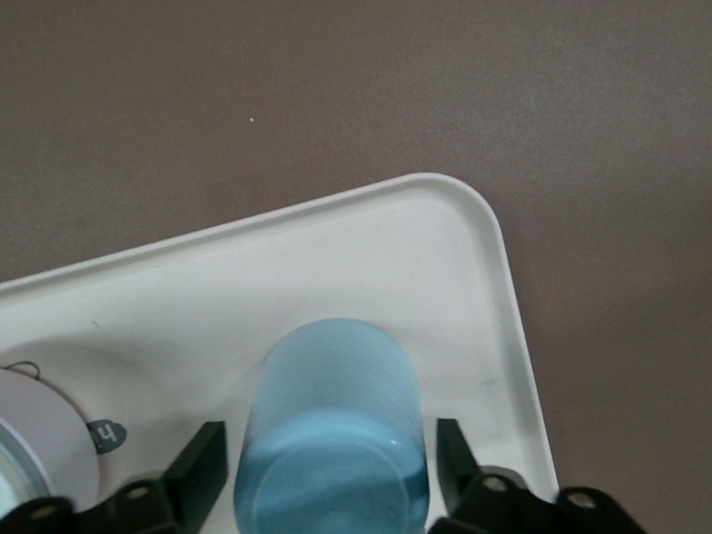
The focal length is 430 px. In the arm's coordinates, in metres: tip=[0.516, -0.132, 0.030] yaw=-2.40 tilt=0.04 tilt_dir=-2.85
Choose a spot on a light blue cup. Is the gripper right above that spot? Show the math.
Light blue cup: at (335, 423)
Going straight down, the gripper lands at: (332, 434)
Gap right in the image ≈ 0.003 m
Gap up in the image ≈ 0.026 m
Image right, in the arm's axes = (cos(yaw), sin(yaw)) = (cos(-2.40), sin(-2.40)) = (-0.737, -0.675)
Image up, in the arm's axes = (-sin(yaw), cos(yaw)) = (0.675, -0.737)
Move = gap right · image right + gap up · image up = 0.003 · (-0.737, -0.675) + 0.026 · (0.675, -0.737) = (0.015, -0.021) m
Target = tip + move = (0.516, -0.132) + (0.015, -0.021) = (0.531, -0.153) m
Length of the move = √(0.015² + (-0.021)²) = 0.026 m
Lined up (within 0.02 m)? 0.026 ≥ 0.02, so no
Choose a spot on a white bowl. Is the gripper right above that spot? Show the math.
White bowl: at (45, 435)
Going straight down, the gripper lands at: (332, 434)
Gap right in the image ≈ -0.107 m
Gap up in the image ≈ 0.003 m
Image right, in the arm's axes = (cos(yaw), sin(yaw)) = (cos(-2.40), sin(-2.40)) = (-0.737, -0.675)
Image up, in the arm's axes = (-sin(yaw), cos(yaw)) = (0.675, -0.737)
Move = gap right · image right + gap up · image up = -0.107 · (-0.737, -0.675) + 0.003 · (0.675, -0.737) = (0.081, 0.070) m
Target = tip + move = (0.516, -0.132) + (0.081, 0.070) = (0.597, -0.062) m
Length of the move = √(0.081² + 0.070²) = 0.107 m
Lined up (within 0.02 m)? 0.107 ≥ 0.02, so no
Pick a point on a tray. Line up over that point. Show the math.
Tray: at (445, 246)
Going straight down, the gripper lands at: (332, 434)
Gap right in the image ≈ 0.051 m
Gap up in the image ≈ 0.069 m
Image right, in the arm's axes = (cos(yaw), sin(yaw)) = (cos(-2.40), sin(-2.40)) = (-0.737, -0.675)
Image up, in the arm's axes = (-sin(yaw), cos(yaw)) = (0.675, -0.737)
Move = gap right · image right + gap up · image up = 0.051 · (-0.737, -0.675) + 0.069 · (0.675, -0.737) = (0.009, -0.085) m
Target = tip + move = (0.516, -0.132) + (0.009, -0.085) = (0.525, -0.217) m
Length of the move = √(0.009² + (-0.085)²) = 0.085 m
Lined up before moving (within 0.02 m)? 0.085 ≥ 0.02, so no
